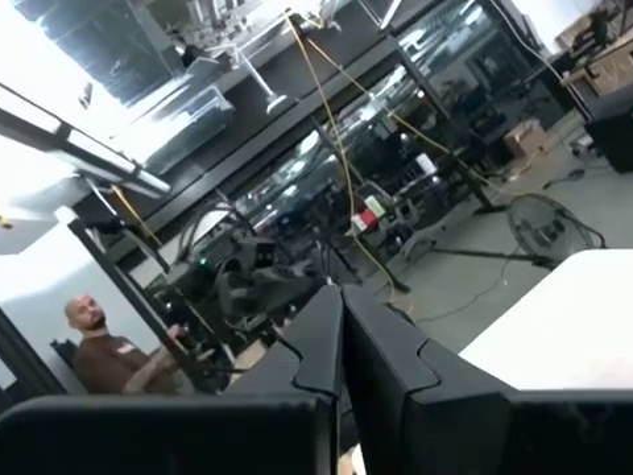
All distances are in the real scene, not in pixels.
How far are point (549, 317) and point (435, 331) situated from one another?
8.922 feet

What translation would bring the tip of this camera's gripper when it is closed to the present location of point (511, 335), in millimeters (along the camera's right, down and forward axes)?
(217, 96, 392)

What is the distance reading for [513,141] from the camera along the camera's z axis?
462.5 centimetres

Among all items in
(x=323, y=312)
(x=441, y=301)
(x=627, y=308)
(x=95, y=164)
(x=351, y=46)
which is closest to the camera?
(x=323, y=312)

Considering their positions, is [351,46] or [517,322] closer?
[517,322]

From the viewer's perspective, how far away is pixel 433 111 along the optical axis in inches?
181.97

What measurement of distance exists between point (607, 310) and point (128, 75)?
9.599 ft

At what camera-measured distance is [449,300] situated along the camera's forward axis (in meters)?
3.409

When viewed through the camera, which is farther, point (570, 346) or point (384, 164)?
point (384, 164)

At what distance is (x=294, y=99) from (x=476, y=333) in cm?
311.9

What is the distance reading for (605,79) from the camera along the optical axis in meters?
3.250

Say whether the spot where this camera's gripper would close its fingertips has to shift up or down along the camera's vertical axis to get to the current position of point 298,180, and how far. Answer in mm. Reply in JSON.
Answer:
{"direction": "up", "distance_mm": 643}

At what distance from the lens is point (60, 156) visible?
235.7cm

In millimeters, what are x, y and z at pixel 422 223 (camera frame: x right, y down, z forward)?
(1154, -152, 4710)

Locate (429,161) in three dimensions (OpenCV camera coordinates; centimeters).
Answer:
(120.2, -81.1, 461.2)

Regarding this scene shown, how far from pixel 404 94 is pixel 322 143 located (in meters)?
1.018

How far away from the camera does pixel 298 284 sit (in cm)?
59.4

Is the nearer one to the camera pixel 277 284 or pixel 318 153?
pixel 277 284

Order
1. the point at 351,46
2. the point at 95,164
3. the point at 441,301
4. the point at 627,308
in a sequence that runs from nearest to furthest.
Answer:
the point at 627,308 < the point at 95,164 < the point at 441,301 < the point at 351,46

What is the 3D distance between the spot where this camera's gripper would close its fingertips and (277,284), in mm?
489

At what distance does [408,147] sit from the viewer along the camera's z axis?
4.647 metres

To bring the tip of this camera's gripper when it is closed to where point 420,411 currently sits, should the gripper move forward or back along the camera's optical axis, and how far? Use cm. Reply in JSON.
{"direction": "back", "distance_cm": 5.1}

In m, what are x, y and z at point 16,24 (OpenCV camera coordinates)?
(-1.353, -0.960, 1.883)

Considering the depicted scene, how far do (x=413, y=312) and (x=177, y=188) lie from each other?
9.388ft

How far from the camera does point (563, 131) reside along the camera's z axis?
15.193ft

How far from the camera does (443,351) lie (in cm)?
7.2

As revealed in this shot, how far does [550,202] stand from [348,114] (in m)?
2.533
